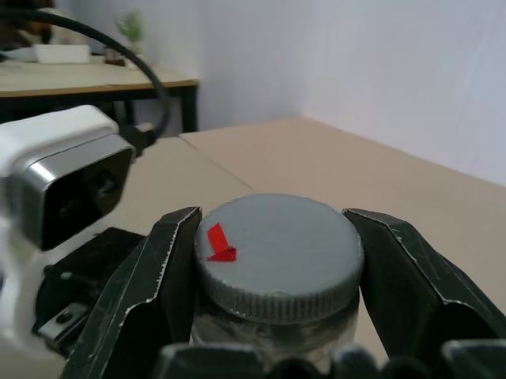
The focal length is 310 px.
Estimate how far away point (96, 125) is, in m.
0.131
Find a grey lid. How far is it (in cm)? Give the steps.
Location: (294, 274)
Edges: (196, 258), (363, 258)
Size in pixels = 363 - 196 = 167 px
Physical size ~ 4.2 cm
Distance = focal length * physical size / size in pixels = 310 * 4.2 / 167 = 7.8 cm
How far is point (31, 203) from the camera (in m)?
0.111
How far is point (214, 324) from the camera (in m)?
0.080
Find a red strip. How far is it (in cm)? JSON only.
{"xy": [225, 253], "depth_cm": 7.9}
